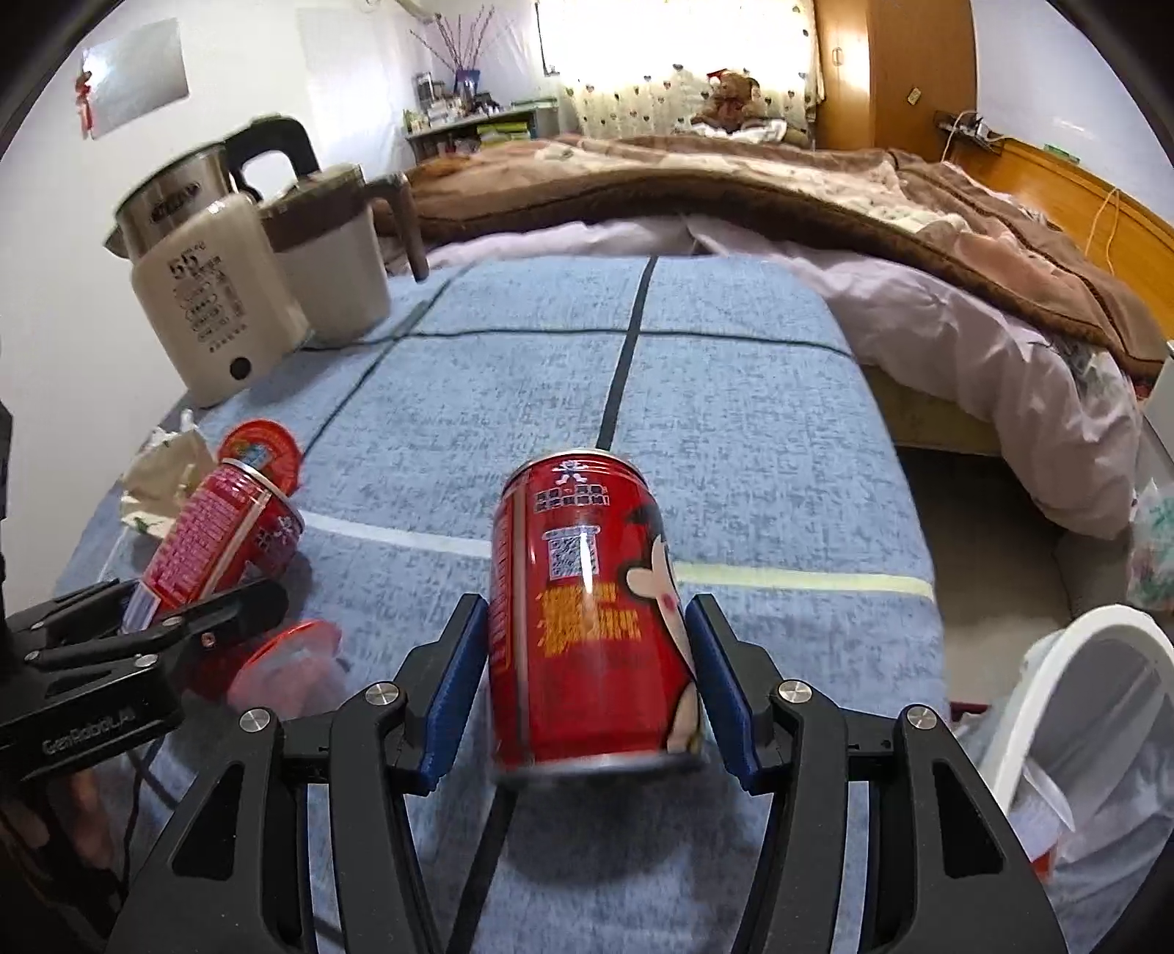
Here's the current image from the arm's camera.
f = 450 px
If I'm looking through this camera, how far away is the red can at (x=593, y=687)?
It's 3.2 inches away.
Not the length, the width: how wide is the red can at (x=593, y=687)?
Close to 1.7 inches.
